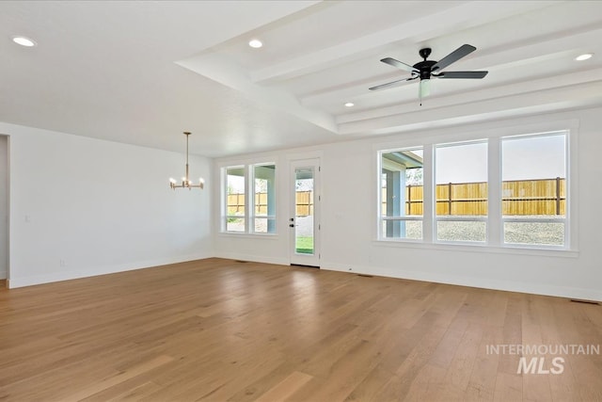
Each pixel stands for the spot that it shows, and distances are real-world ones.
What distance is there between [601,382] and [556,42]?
9.84 ft

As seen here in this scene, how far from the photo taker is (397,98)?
4.69 meters

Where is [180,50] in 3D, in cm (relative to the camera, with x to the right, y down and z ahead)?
(-113, -140, 286)

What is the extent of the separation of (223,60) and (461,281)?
16.5ft

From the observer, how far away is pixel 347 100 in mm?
4727

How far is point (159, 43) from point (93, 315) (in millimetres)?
3320

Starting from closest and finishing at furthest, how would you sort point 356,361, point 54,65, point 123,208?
point 356,361
point 54,65
point 123,208

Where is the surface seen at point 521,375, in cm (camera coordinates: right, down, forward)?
(175, 138, 243)

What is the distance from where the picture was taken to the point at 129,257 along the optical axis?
270 inches

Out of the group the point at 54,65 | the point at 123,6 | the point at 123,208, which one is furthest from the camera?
the point at 123,208

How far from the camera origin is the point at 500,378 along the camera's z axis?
2.37 meters

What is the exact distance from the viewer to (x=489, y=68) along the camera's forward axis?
143 inches

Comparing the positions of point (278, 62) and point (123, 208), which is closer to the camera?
point (278, 62)

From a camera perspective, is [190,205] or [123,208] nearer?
[123,208]

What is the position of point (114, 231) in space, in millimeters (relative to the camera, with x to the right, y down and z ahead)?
(-4015, 647, 6594)

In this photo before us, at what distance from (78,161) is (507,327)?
24.7ft

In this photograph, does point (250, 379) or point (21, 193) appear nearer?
point (250, 379)

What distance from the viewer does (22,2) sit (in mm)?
2166

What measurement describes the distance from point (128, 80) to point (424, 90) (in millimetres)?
3378

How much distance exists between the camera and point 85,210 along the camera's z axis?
616cm

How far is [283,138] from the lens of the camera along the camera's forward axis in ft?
20.5

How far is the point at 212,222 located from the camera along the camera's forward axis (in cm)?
877

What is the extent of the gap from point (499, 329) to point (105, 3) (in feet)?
15.3
